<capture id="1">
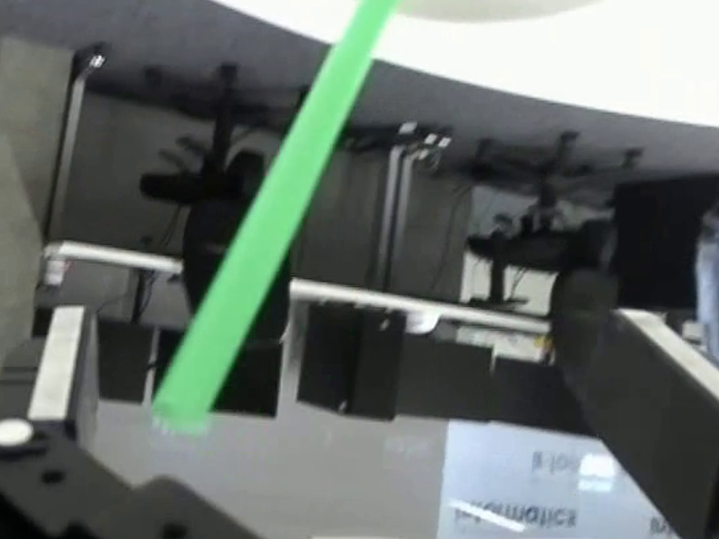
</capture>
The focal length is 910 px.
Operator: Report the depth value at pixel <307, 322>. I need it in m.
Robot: 3.94 m
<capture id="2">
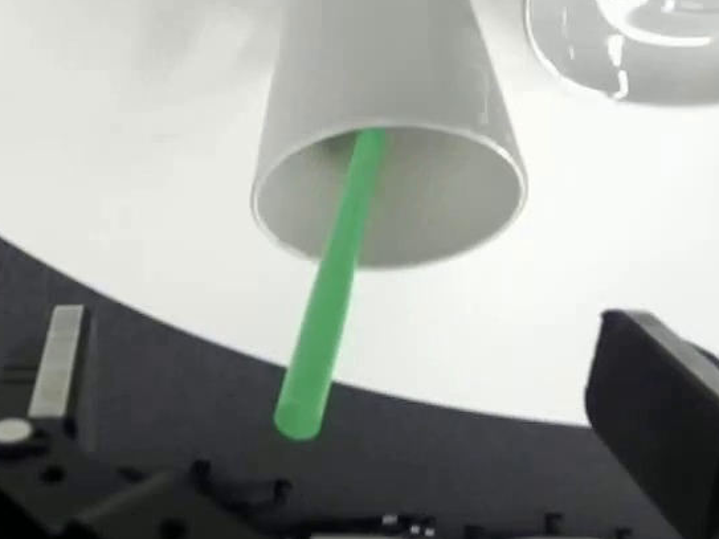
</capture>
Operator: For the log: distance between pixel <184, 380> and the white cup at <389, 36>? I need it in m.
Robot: 2.38 m
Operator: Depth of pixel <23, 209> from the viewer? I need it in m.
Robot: 0.49 m
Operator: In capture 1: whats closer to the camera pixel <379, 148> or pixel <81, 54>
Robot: Pixel <81, 54>
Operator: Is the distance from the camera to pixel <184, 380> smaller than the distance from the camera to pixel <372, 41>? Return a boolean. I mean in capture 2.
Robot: False
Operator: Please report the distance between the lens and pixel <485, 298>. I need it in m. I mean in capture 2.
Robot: 0.60 m
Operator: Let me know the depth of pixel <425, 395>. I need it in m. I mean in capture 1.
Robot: 4.19 m
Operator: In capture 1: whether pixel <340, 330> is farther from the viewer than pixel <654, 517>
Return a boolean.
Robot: False
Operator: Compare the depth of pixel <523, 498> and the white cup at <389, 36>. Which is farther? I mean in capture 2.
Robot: Pixel <523, 498>
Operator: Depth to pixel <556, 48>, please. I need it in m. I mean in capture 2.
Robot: 0.37 m
